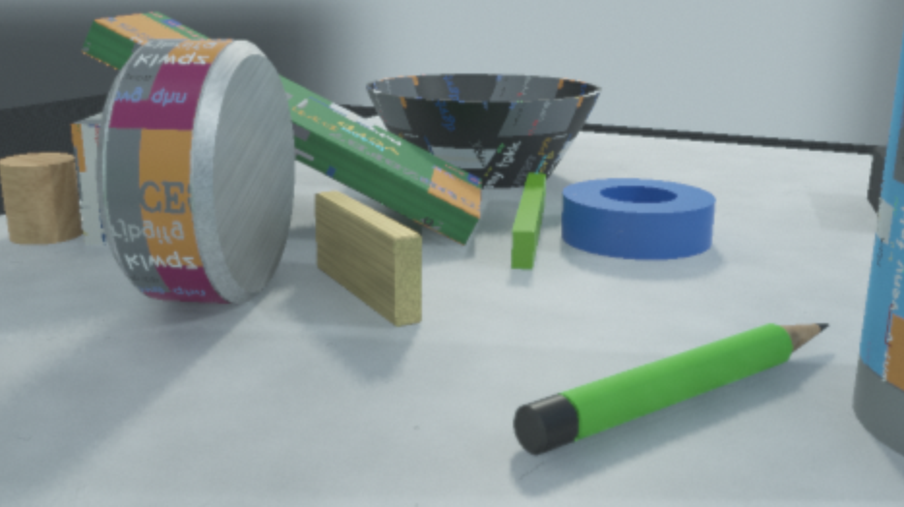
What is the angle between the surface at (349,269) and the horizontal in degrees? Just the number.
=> 90
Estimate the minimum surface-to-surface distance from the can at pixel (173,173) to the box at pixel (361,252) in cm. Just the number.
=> 0.8
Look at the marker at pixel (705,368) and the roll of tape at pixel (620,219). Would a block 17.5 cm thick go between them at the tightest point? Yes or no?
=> No.
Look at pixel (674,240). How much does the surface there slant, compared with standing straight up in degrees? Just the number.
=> 0
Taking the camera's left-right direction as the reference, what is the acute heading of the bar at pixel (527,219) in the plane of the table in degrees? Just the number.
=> 82
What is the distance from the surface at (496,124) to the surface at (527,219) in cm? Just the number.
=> 9.8
